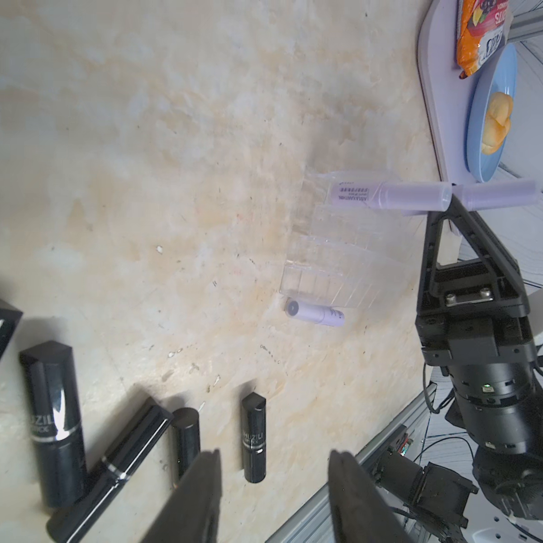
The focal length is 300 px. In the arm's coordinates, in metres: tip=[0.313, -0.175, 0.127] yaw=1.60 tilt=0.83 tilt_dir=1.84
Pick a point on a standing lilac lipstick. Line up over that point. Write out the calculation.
Standing lilac lipstick: pixel (386, 197)
Where the gripper would land: (121, 342)
Gap right in the picture ~ 0.151 m
Gap up in the picture ~ 0.070 m
Picture right, in the arm's axes = (cos(yaw), sin(yaw)) = (cos(1.60), sin(1.60)) = (-0.029, 1.000)
Picture up, in the arm's axes = (-sin(yaw), cos(yaw)) = (-1.000, -0.029)
Move = gap right * picture right + gap up * picture up = 0.151 * (-0.029, 1.000) + 0.070 * (-1.000, -0.029) = (-0.074, 0.149) m
Target = tip + move = (0.313, -0.175) + (-0.074, 0.149) = (0.239, -0.026) m
Length of the move = sqrt((-0.074)**2 + 0.149**2) = 0.166 m
Lined up before moving (within 0.02 m)? 0.166 >= 0.02, so no
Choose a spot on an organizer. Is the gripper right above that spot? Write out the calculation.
Organizer: pixel (333, 264)
Where the gripper would land: (121, 342)
Gap right in the picture ~ 0.208 m
Gap up in the picture ~ 0.008 m
Picture right, in the arm's axes = (cos(yaw), sin(yaw)) = (cos(1.60), sin(1.60)) = (-0.029, 1.000)
Picture up, in the arm's axes = (-sin(yaw), cos(yaw)) = (-1.000, -0.029)
Move = gap right * picture right + gap up * picture up = 0.208 * (-0.029, 1.000) + 0.008 * (-1.000, -0.029) = (-0.014, 0.208) m
Target = tip + move = (0.313, -0.175) + (-0.014, 0.208) = (0.299, 0.033) m
Length of the move = sqrt((-0.014)**2 + 0.208**2) = 0.208 m
Lined up (within 0.02 m)? 0.208 >= 0.02, so no
